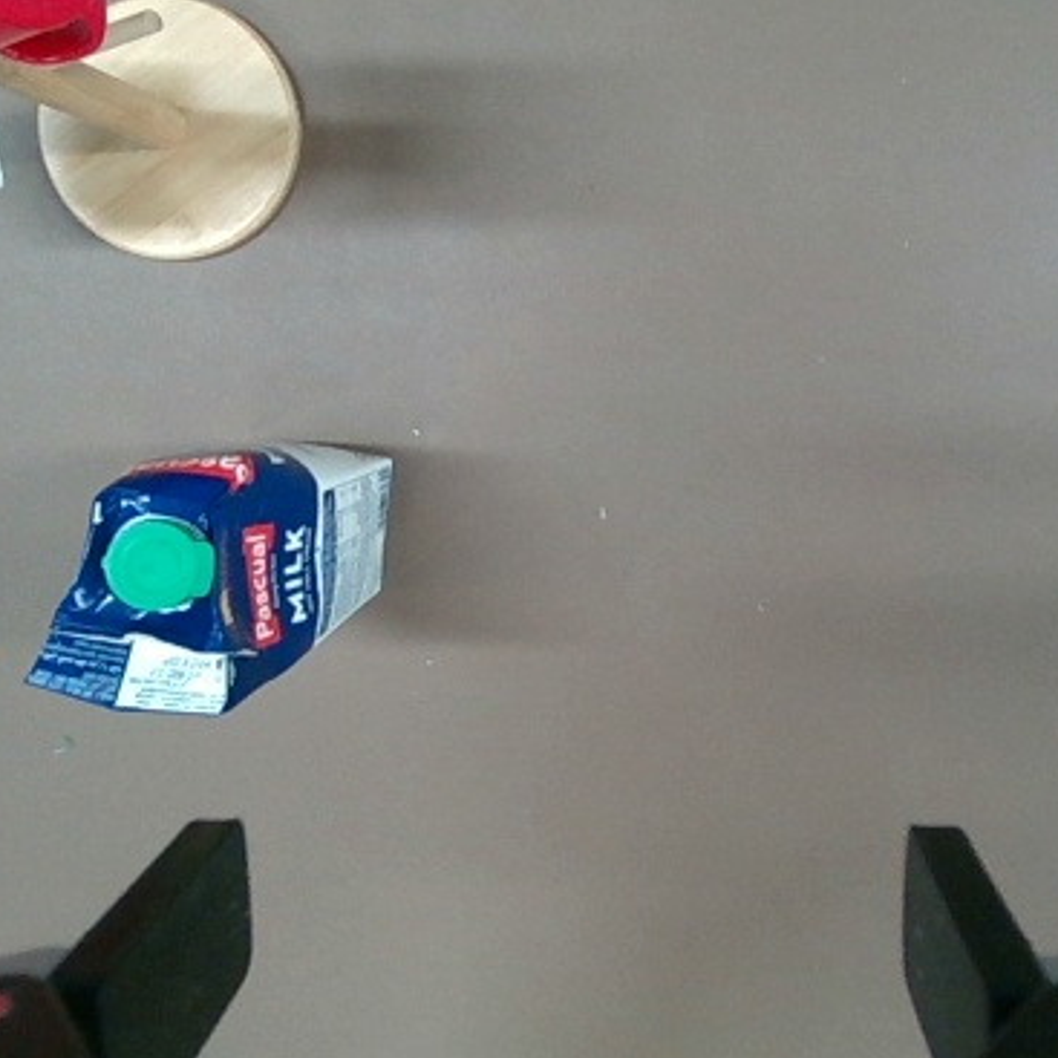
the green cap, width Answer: ~36 millimetres.
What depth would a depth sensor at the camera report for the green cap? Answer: ~375 millimetres.
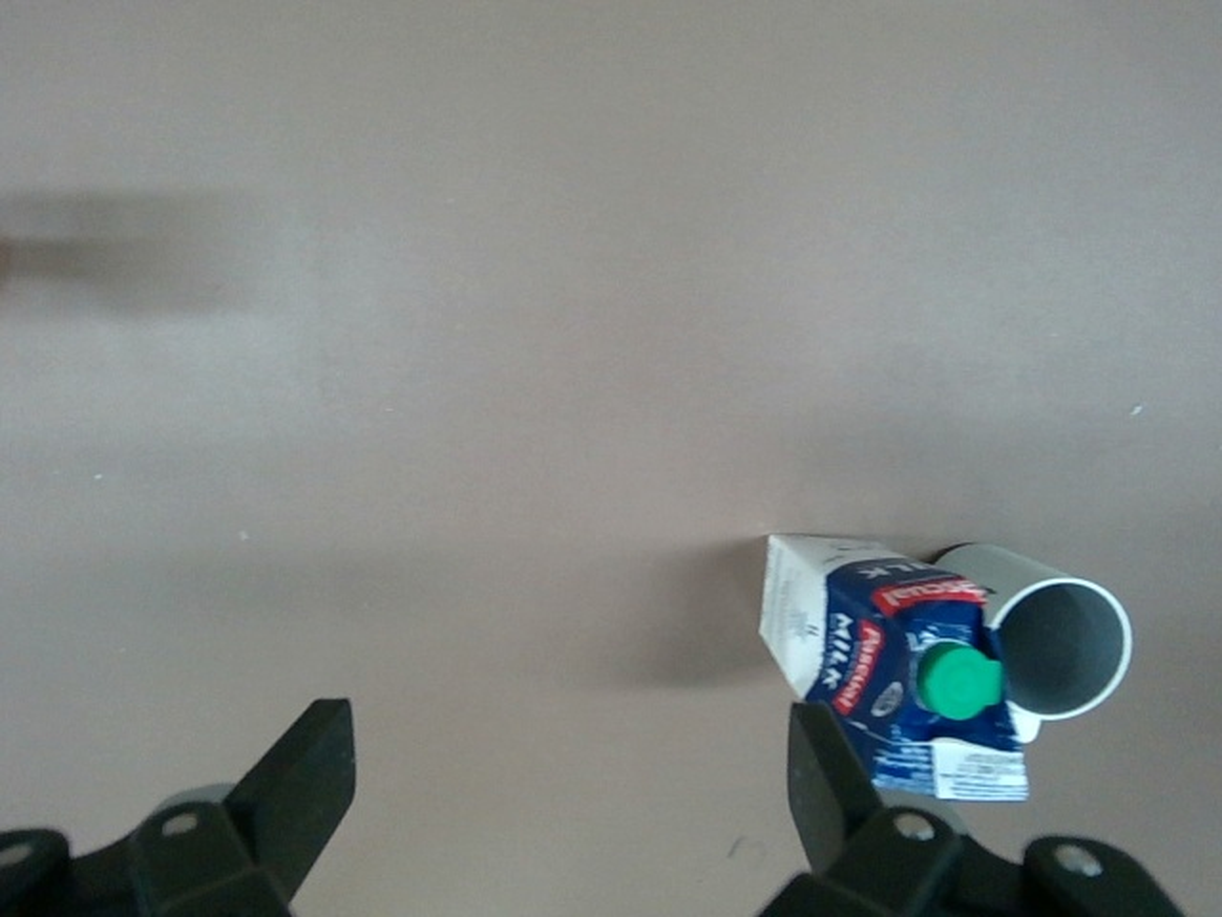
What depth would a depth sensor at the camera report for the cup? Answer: ~459 millimetres.
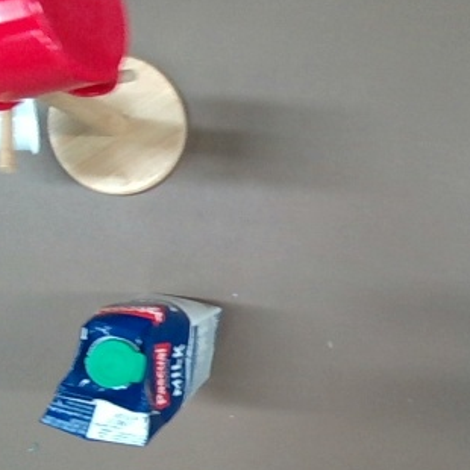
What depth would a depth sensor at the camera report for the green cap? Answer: ~371 millimetres.
